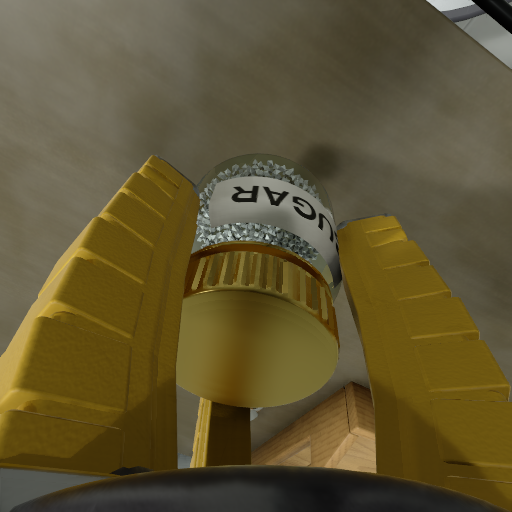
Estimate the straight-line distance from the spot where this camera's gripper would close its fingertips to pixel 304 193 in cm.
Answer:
3.3

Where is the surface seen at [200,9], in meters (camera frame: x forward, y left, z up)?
(0.162, 0.025, 0.113)

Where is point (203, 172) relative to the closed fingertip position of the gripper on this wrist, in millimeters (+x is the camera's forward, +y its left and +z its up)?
(76, 31, 53)

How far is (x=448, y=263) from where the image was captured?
0.776 feet

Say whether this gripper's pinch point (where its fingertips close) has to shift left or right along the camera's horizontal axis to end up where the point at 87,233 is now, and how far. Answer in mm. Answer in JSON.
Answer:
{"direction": "left", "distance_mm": 31}

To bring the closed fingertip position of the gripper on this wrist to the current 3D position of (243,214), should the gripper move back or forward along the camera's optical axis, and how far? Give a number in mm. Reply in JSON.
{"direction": "back", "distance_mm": 29}

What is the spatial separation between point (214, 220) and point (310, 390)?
6.0 centimetres

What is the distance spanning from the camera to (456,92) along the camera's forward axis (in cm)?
17.4

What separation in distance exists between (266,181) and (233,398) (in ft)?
0.235

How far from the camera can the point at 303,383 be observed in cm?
10.6

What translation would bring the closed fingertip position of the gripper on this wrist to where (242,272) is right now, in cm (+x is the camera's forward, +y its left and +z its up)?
(-4.7, 0.3, -0.1)

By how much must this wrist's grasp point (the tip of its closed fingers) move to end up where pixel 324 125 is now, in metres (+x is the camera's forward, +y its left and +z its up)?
(0.053, -0.037, 0.073)

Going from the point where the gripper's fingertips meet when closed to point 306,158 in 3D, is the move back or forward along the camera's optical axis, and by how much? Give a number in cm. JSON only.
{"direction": "forward", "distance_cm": 6.5}

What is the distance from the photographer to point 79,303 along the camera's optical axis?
5.5cm

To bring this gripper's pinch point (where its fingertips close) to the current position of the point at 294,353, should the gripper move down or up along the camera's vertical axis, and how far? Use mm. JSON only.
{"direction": "down", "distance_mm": 24}

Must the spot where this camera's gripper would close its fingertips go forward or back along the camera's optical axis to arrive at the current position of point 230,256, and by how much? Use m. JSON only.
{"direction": "back", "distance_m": 0.041}

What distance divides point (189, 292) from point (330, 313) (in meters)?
0.039

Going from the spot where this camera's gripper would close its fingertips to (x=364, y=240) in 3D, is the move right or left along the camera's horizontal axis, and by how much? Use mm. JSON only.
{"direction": "right", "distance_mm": 36}

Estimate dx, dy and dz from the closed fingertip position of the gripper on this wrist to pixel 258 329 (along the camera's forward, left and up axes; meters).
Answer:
(-0.043, -0.001, -0.016)

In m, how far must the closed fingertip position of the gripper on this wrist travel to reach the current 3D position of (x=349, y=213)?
0.107
